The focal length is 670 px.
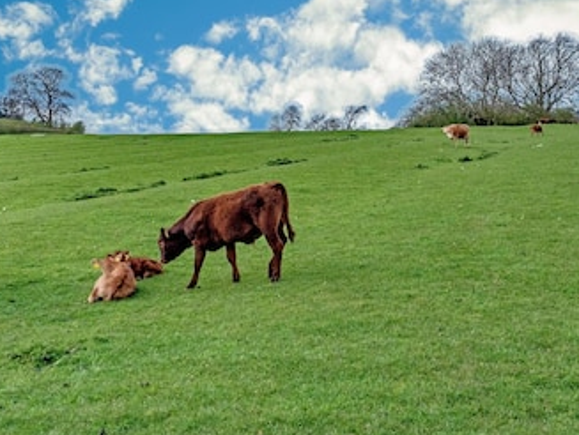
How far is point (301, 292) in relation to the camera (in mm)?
10440

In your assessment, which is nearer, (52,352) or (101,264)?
(52,352)

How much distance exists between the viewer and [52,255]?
1510 cm

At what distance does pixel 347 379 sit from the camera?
672 centimetres

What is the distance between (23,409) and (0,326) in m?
3.81

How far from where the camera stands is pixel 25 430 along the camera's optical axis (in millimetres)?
6377

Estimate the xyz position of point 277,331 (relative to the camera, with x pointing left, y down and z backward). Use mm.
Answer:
(125, 1414, -8513)

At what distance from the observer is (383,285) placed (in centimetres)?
1055

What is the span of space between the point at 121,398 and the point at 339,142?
3301 cm

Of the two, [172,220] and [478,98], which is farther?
[478,98]

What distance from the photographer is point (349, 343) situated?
25.5 feet

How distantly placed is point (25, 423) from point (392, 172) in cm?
1982

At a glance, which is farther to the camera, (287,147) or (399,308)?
(287,147)

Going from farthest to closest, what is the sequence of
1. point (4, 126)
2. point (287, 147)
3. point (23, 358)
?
point (4, 126) > point (287, 147) > point (23, 358)

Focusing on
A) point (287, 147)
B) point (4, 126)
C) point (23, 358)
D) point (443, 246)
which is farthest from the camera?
point (4, 126)

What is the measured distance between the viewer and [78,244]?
16.1m

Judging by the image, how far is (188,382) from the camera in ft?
23.0

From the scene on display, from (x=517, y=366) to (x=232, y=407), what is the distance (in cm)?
289

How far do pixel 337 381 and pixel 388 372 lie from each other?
0.54m

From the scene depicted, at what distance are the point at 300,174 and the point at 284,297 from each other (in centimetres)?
1531

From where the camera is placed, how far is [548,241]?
12.8 m

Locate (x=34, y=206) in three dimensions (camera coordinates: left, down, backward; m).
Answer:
(8.12, -0.43, -23.03)

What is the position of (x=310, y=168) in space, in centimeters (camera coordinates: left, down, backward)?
(-89, -195, -2658)
